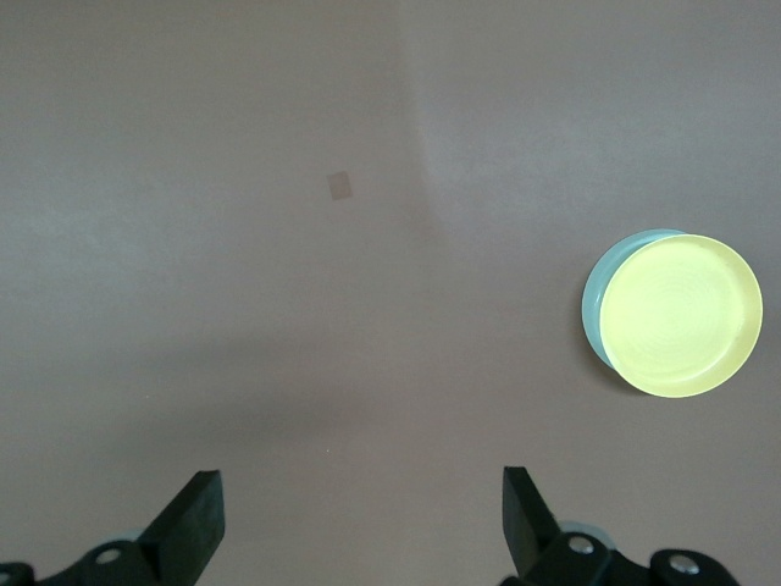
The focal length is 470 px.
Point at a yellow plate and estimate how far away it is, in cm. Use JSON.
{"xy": [681, 305], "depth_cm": 53.5}
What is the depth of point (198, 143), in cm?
54.1
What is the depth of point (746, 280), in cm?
51.7
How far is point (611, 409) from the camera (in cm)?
57.9
